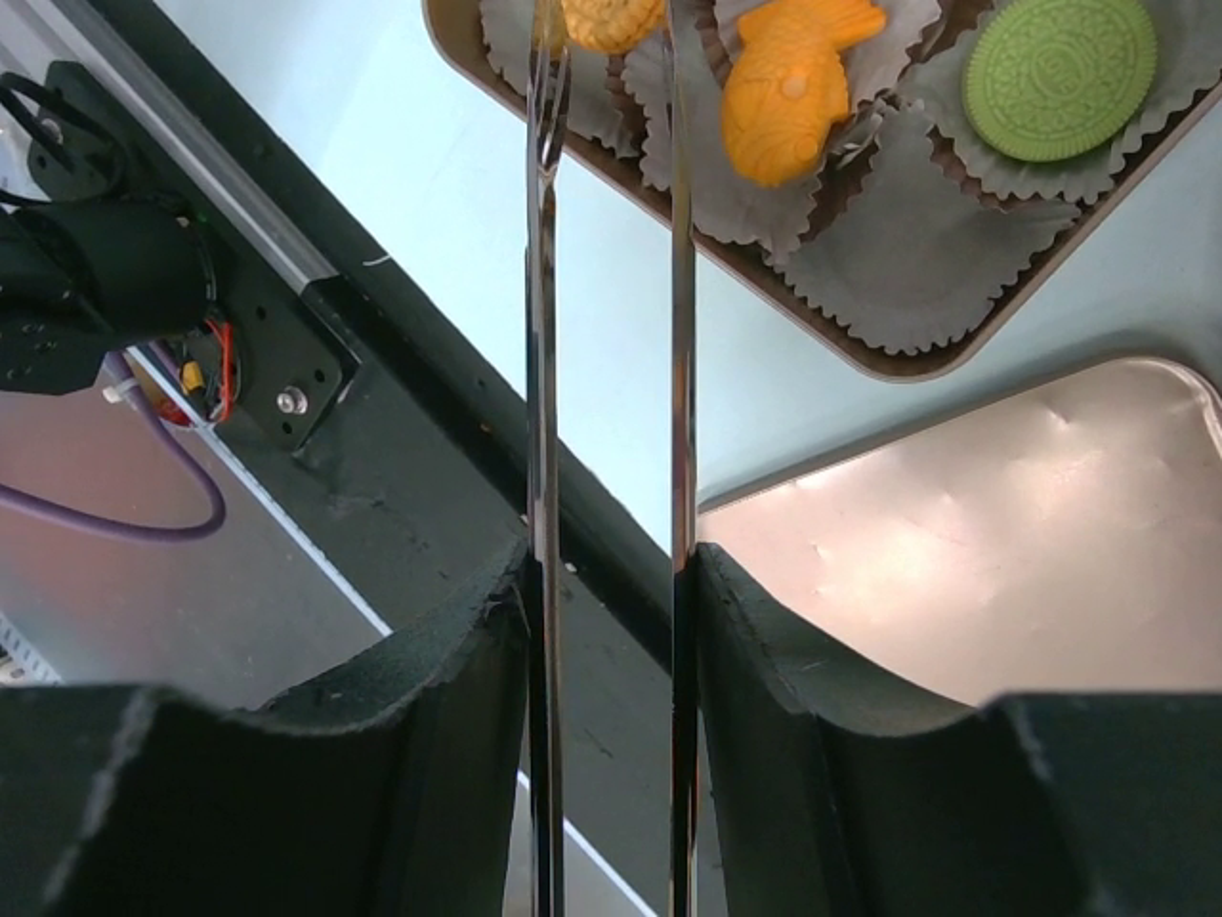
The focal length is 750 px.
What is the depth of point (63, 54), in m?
0.346
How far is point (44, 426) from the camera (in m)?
0.470
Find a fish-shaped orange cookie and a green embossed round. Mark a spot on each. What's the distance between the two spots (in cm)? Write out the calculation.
Fish-shaped orange cookie: pixel (787, 86), depth: about 20.5 cm
Green embossed round: pixel (1058, 75), depth: about 19.1 cm
Offset in the image plane: about 6.7 cm
Depth offset = 20.5 - 19.1 = 1.4 cm
Distance = sqrt(offset in the image plane^2 + depth offset^2) = sqrt(6.7^2 + 1.4^2) = 6.8 cm
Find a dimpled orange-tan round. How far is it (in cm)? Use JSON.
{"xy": [608, 27], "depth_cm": 21.3}
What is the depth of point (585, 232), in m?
0.276
